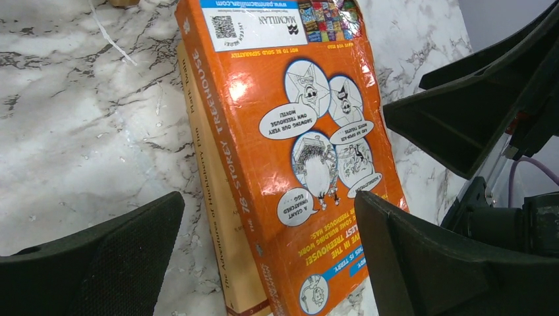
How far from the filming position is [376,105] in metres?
0.23

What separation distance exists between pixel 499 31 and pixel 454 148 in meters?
0.47

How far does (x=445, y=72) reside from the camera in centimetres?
26.3

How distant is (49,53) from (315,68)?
14.5 centimetres

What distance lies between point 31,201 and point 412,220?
16.4 cm

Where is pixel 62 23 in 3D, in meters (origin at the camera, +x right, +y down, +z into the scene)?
(-0.112, -0.071, 0.144)

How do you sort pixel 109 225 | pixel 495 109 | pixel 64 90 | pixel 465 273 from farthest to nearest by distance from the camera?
1. pixel 495 109
2. pixel 64 90
3. pixel 109 225
4. pixel 465 273

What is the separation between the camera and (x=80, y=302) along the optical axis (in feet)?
0.24

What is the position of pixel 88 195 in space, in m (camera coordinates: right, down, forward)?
(-0.098, 0.017, 0.143)

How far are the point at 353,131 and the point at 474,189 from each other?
341 millimetres

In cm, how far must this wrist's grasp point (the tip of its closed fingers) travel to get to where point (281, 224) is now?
2.3

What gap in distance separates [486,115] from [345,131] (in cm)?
8.4

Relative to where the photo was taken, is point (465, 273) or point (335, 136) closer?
point (465, 273)

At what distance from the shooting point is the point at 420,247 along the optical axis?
82 millimetres

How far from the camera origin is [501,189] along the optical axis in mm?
533

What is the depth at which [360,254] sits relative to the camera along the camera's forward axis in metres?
0.20

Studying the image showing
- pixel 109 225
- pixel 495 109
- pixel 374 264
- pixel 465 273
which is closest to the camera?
pixel 465 273

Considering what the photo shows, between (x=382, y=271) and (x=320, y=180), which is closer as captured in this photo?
(x=382, y=271)

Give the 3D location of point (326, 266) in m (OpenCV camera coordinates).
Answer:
(0.028, 0.066, 0.177)

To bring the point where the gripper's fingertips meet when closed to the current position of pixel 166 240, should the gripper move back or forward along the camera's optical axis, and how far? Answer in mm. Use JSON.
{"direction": "back", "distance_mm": 23}

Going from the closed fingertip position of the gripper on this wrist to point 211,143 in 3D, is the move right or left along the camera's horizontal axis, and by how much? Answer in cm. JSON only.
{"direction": "left", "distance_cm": 3.4}

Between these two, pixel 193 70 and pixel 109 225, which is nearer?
pixel 109 225

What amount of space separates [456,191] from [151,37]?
424 millimetres

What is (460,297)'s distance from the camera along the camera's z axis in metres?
0.06

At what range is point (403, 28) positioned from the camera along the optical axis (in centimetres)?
36.4

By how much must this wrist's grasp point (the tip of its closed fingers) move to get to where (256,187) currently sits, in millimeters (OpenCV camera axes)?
(-7, -4, 7)

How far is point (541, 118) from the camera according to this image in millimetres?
169
